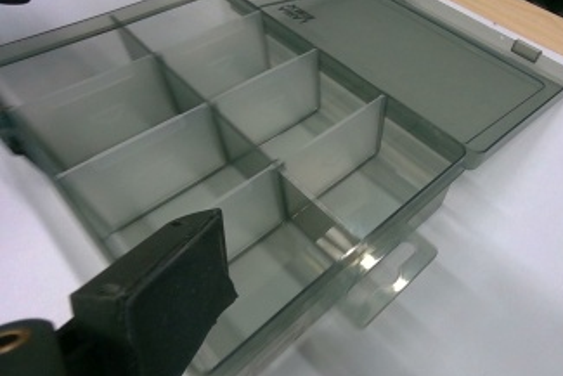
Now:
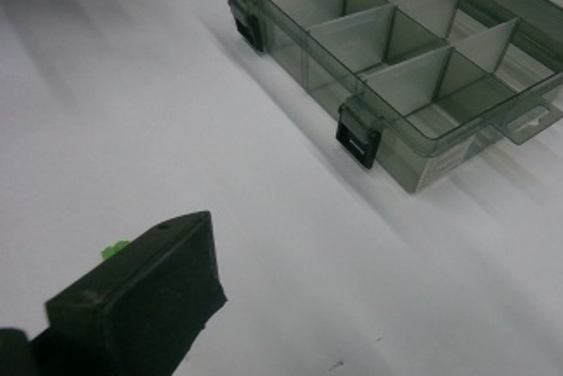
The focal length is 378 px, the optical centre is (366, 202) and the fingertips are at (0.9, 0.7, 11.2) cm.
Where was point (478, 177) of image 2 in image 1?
[338, 339]
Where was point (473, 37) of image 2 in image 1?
[318, 138]
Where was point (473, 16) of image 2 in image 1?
[344, 86]
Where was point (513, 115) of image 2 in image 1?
[359, 271]
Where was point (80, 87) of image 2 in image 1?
out of view
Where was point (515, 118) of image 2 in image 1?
[361, 279]
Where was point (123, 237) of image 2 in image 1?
out of view
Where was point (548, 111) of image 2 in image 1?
[415, 249]
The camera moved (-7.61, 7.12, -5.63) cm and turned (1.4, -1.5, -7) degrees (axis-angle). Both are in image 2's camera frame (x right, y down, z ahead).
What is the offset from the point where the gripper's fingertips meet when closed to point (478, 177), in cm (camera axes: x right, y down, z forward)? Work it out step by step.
Same point in image 1: (338, 339)
Lens distortion: small
With the camera's turn undone = (338, 339) rotated by (-1.4, 1.5, 7) degrees = (331, 345)
Parallax in y = 345 - 177 = 168 px
Pixels from centre = 345 - 202 = 143 px
Depth = (focal length * move down - pixels from centre * move ahead) / parallax = (378 * 7.12 - 143 * (-5.63)) / 168 = (2691.36 - (-805.09)) / 168 = 3496.45 / 168 = 20.8 cm
Right of the camera = (x - centre x) * depth / focal length = (478 - 366) * 20.8 / 378 = 6.2 cm
Down from the camera = (y - centre y) * depth / focal length = (177 - 202) * 20.8 / 378 = -1.4 cm
Offset = (right, down, depth) - fingertips = (6.2, -1.4, 20.8) - (0.9, 0.7, 11.2) = (5.3, -2.1, 9.6) cm
Between the fingers? no
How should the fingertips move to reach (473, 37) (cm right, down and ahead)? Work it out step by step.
Same point in image 1: (318, 138)
Lens distortion: small
With the camera's turn undone = (318, 138) rotated by (-1.4, 1.5, 7) degrees = (336, 143)
Parallax in x = 336 - 473 = -137 px
Pixels from centre = 336 - 366 = -30 px
Depth = (focal length * move right - pixels from centre * move ahead) / parallax = (378 * (-7.61) - (-30) * (-5.63)) / (-137) = (-2876.58 - 168.9) / (-137) = -3045.48 / (-137) = 22.2 cm
Right of the camera = (x - centre x) * depth / focal length = (473 - 366) * 22.2 / 378 = 6.3 cm
Down from the camera = (y - centre y) * depth / focal length = (37 - 202) * 22.2 / 378 = -9.7 cm
Offset = (right, down, depth) - fingertips = (6.3, -9.7, 22.2) - (0.9, 0.7, 11.2) = (5.4, -10.4, 11.0) cm
Between the fingers? no
